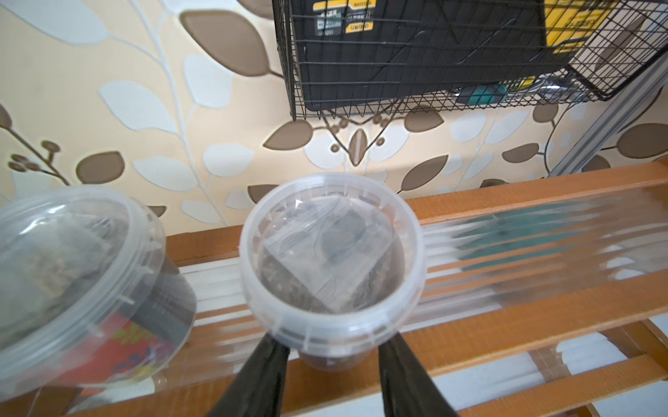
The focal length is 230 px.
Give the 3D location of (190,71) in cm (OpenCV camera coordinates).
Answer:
(-18.0, -16.2, 29.4)

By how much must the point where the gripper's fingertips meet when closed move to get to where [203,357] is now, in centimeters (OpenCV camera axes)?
(-6.6, 2.1, 2.3)

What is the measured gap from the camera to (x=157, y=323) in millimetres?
101

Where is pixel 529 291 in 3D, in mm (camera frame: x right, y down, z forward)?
(120, 47, 142)

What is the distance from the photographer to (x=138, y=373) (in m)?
0.105

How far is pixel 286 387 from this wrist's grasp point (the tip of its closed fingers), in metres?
0.037

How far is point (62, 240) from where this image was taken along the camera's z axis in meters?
0.085

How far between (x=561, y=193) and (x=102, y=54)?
0.481m

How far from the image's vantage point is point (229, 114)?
34.1 cm

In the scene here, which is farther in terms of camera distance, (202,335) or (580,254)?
(580,254)

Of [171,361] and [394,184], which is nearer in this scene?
[171,361]

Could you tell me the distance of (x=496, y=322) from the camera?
129 millimetres

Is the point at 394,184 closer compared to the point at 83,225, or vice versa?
the point at 83,225

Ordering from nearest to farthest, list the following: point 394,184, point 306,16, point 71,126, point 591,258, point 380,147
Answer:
point 306,16 < point 591,258 < point 71,126 < point 380,147 < point 394,184

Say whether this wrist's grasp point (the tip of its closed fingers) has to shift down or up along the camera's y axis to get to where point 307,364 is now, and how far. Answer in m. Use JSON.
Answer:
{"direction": "down", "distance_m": 0.021}

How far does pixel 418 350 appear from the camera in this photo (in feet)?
0.390

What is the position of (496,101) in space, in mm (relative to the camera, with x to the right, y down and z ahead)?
(164, -100, 233)

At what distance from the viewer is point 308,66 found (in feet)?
0.536

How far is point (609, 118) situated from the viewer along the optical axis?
0.531 m

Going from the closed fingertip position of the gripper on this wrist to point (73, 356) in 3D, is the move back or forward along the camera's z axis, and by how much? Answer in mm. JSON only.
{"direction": "back", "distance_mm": 24}

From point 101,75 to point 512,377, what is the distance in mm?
545

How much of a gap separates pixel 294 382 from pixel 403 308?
7.2 centimetres

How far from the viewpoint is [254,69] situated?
310 mm

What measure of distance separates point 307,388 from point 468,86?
0.832 ft

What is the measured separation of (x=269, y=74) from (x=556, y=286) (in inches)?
14.04

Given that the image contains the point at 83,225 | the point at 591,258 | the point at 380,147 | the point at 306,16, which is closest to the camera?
the point at 83,225

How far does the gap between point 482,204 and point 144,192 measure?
0.491 meters
